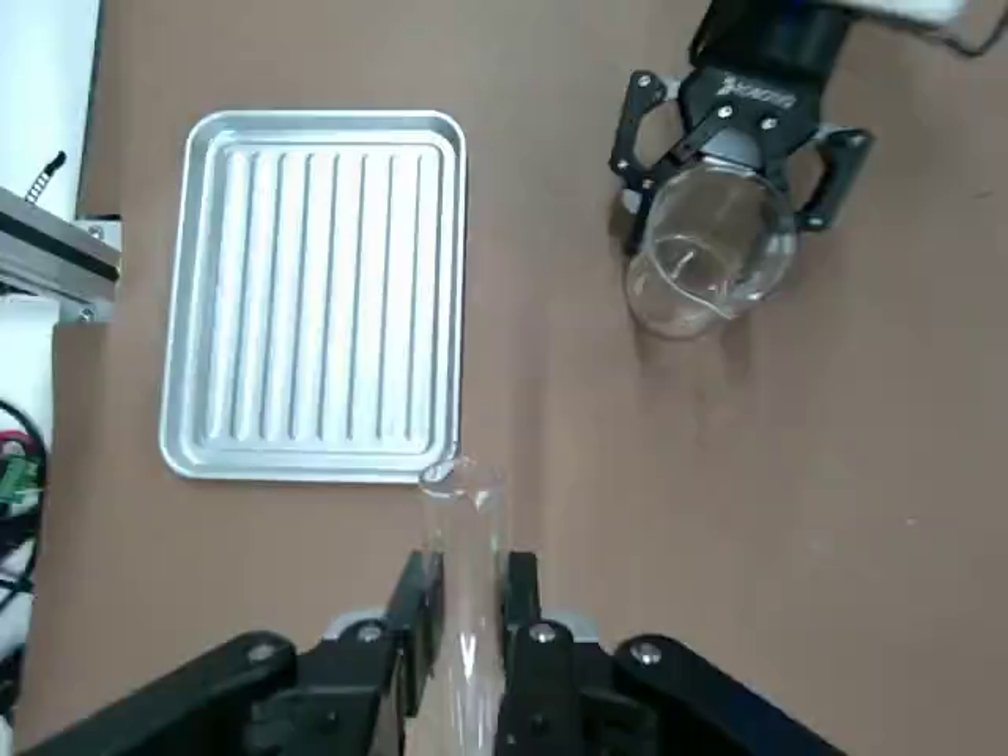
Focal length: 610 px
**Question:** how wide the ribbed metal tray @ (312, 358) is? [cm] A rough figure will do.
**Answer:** roughly 20 cm

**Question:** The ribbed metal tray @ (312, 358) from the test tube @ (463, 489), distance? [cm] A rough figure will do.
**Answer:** roughly 31 cm

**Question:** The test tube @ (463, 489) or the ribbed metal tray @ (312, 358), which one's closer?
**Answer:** the test tube

